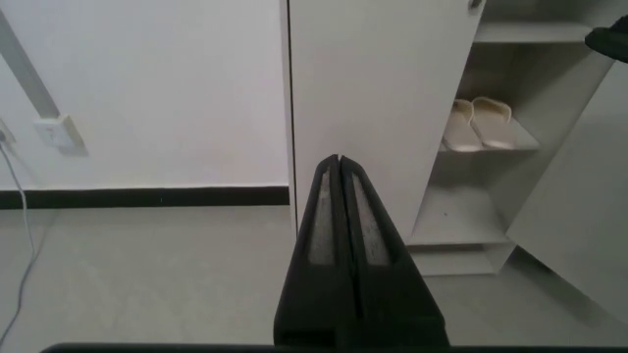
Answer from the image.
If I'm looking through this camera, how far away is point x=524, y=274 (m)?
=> The depth is 0.789 metres.
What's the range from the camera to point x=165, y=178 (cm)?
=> I'd say 87.5 centimetres.
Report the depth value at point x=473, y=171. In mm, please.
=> About 845 millimetres.
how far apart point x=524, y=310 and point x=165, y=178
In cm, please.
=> Looks like 94.7 centimetres.
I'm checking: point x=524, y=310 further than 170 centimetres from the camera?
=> No.
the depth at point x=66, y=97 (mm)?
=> The camera is 713 millimetres from point x=66, y=97.
